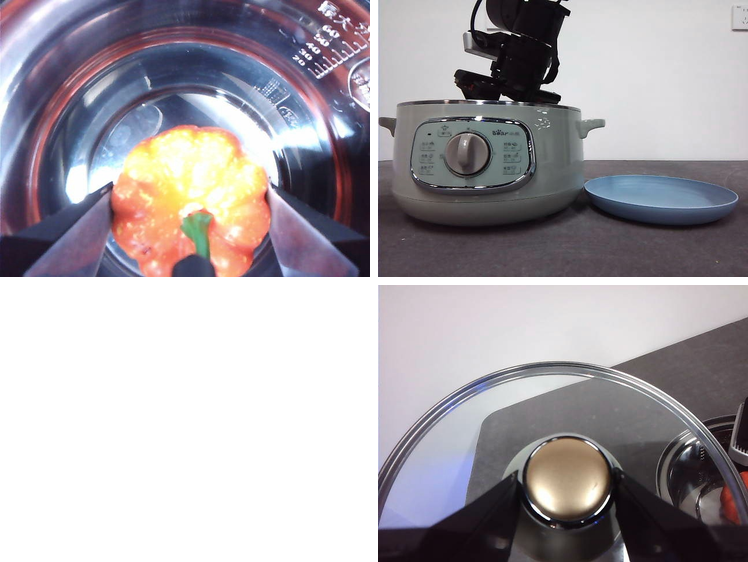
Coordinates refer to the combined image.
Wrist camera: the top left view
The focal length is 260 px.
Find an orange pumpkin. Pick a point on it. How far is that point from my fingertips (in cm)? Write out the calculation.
Where the fingertips would meet: pixel (189, 187), depth: about 13.4 cm
Orange pumpkin: pixel (190, 191), depth: about 11.3 cm
Ahead = object depth - fingertip depth = 11.3 - 13.4 = -2.1 cm
Right of the fingertips: about 0.1 cm
Down from the fingertips: about -0.3 cm
Distance = sqrt(ahead^2 + right^2 + down^2) = sqrt((-2.1)^2 + 0.1^2 + (-0.3)^2) = 2.1 cm
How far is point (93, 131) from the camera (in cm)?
17.6
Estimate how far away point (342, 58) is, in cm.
11.7
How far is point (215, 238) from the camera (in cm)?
11.3
